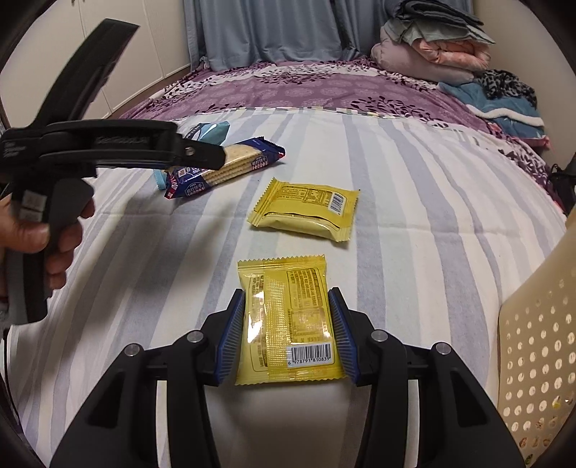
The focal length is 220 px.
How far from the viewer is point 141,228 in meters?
0.184

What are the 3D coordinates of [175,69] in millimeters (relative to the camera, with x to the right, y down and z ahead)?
(-665, -1004, 911)

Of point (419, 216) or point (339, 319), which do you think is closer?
point (339, 319)

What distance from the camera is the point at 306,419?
8.4cm

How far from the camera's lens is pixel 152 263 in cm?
15.7

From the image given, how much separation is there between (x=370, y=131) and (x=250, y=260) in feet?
0.850

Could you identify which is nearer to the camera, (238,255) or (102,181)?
(238,255)

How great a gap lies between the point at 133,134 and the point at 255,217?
10.4cm

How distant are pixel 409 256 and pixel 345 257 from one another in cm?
4.6

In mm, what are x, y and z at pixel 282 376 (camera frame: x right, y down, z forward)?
(-2, 63, 87)

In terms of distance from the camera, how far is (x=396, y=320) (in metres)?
0.112

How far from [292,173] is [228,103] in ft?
1.911

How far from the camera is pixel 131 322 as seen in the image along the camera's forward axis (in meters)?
0.124

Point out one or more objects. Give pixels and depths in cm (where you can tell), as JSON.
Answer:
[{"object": "cream perforated basket", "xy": [533, 342]}, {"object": "yellow snack packet", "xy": [288, 317], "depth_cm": 10.5}]

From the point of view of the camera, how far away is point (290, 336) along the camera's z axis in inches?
3.87

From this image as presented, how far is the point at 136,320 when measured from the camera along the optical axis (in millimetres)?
126

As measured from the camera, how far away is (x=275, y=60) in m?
1.023

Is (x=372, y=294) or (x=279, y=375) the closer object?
(x=279, y=375)
